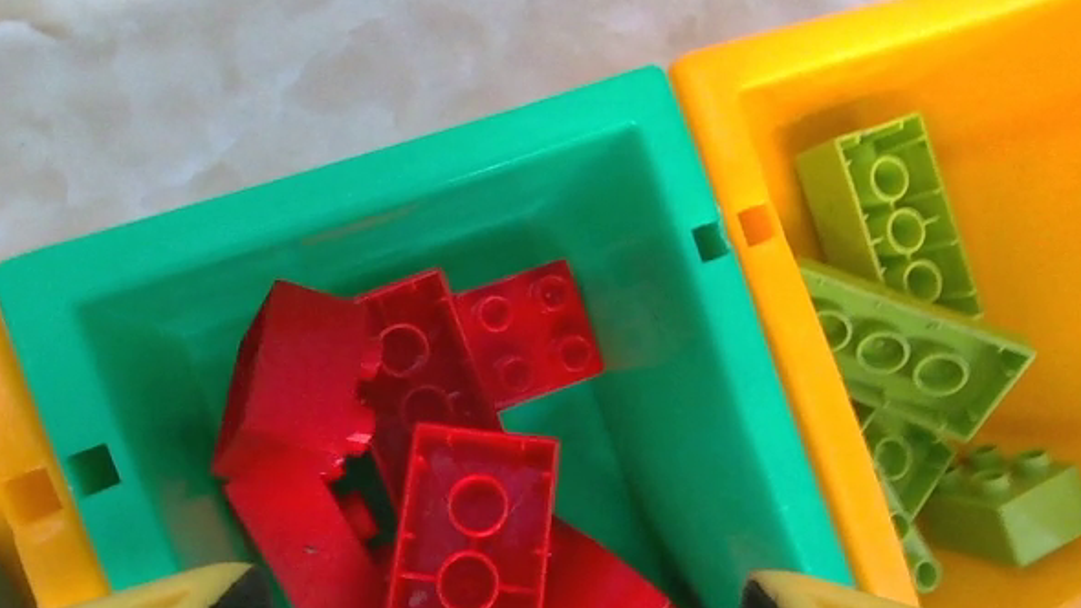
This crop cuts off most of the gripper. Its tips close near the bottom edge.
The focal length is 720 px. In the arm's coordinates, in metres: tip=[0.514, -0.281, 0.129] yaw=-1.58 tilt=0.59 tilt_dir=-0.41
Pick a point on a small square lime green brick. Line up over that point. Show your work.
Small square lime green brick: at (997, 508)
Going straight down, the gripper lands at: (430, 524)
Offset right in the picture ≈ 0.162 m
Offset up in the picture ≈ -0.004 m
Picture right, in the arm's axes = (cos(yaw), sin(yaw)) = (cos(-1.58), sin(-1.58)) = (-0.009, -1.000)
Picture up, in the arm's axes = (-sin(yaw), cos(yaw)) = (1.000, -0.009)
Move = offset right × picture right + offset up × picture up = 0.162 × (-0.009, -1.000) + (-0.004) × (1.000, -0.009) = (-0.005, -0.162) m
New position = tip + move = (0.514, -0.281) + (-0.005, -0.162) = (0.509, -0.443) m
Distance to move = √((-0.005)² + (-0.162)²) = 0.162 m
Lined up already (within 0.02 m)? 0.162 ≥ 0.02, so no
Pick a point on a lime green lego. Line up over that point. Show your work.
Lime green lego: at (871, 182)
Going straight down, the gripper lands at: (430, 524)
Offset right in the picture ≈ 0.129 m
Offset up in the picture ≈ 0.089 m
Picture right, in the arm's axes = (cos(yaw), sin(yaw)) = (cos(-1.58), sin(-1.58)) = (-0.009, -1.000)
Picture up, in the arm's axes = (-sin(yaw), cos(yaw)) = (1.000, -0.009)
Move = offset right × picture right + offset up × picture up = 0.129 × (-0.009, -1.000) + 0.089 × (1.000, -0.009) = (0.088, -0.130) m
New position = tip + move = (0.514, -0.281) + (0.088, -0.130) = (0.602, -0.411) m
Distance to move = √(0.088² + (-0.130)²) = 0.157 m
Lined up already (within 0.02 m)? 0.157 ≥ 0.02, so no
